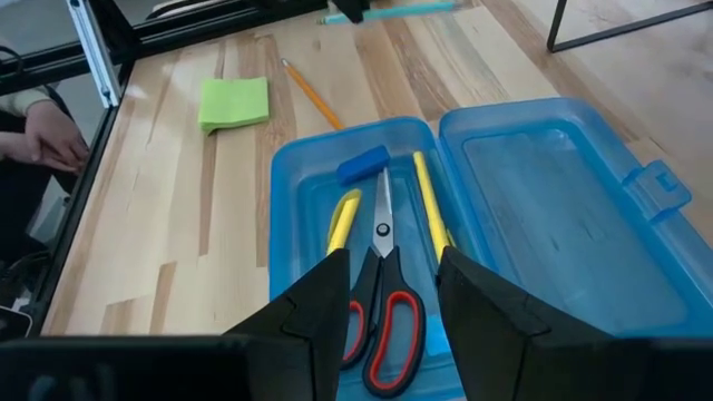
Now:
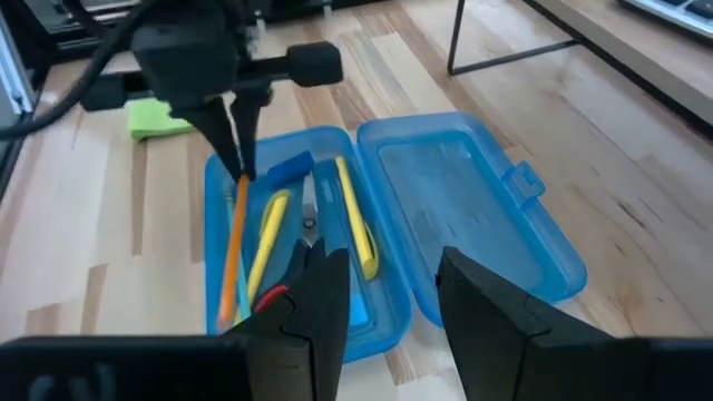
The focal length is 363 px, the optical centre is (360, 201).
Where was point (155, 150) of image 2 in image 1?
[224, 143]
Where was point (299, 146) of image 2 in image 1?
[372, 140]
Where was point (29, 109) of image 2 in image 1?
[115, 103]
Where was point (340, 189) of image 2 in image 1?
[418, 190]
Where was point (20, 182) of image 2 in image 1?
[105, 174]
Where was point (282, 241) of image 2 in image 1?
[352, 248]
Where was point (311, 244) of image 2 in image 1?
[384, 253]
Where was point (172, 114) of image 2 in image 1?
moved
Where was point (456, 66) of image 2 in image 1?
[558, 41]
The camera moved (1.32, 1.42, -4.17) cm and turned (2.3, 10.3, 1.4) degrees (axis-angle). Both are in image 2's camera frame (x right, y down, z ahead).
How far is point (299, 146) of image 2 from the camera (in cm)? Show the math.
In image 1: (372, 140)
Lens distortion: small
Without the rotation = (372, 140) rotated by (-2.3, -10.3, -1.4) degrees = (305, 155)
Disparity in y = 155 - 146 = 9 px, too small to triangulate
Depth ≈ 36.7 cm
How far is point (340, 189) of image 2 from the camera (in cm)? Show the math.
In image 1: (418, 190)
Lens distortion: small
Without the rotation = (418, 190) rotated by (-2.3, -10.3, -1.4) degrees = (352, 204)
Disparity in y = 204 - 189 = 15 px
Pixels from centre = 204 - 201 = 3 px
Depth = (focal length * move down - pixels from centre * move ahead) / disparity = (363 * 1.42 - 3 * (-4.17)) / 15 = (515.46 - (-12.51)) / 15 = 527.97 / 15 = 35.2 cm
